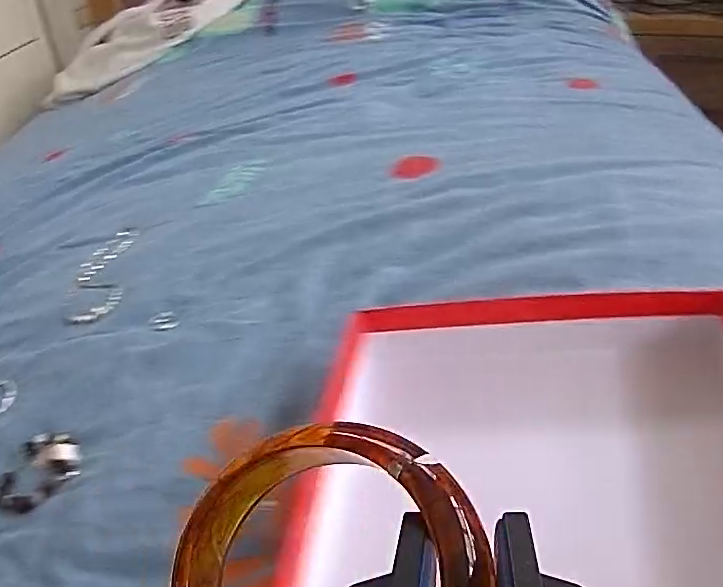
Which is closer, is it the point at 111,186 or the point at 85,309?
the point at 85,309

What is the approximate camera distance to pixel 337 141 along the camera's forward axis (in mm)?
685

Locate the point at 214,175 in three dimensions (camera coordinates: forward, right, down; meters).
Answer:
(0.682, -0.169, -0.135)

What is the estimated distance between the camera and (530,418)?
0.298 meters

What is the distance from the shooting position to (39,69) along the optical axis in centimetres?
195.5

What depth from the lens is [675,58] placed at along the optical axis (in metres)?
1.373

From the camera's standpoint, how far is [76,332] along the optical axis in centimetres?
47.4

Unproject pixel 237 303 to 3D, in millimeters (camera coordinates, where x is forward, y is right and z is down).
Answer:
(448, -91, 6)

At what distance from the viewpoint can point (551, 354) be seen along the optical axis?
1.063 feet

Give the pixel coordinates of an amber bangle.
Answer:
[251,491]

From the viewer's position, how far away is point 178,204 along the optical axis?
2.078 ft

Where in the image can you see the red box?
(551, 306)

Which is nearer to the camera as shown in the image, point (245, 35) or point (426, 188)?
point (426, 188)

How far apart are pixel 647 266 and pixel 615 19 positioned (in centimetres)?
112.1

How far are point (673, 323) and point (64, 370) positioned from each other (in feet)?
1.368

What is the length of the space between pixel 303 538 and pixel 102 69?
1.574 metres

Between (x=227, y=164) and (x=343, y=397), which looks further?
(x=227, y=164)

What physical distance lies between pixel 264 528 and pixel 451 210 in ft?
0.969

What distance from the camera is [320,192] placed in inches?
22.73
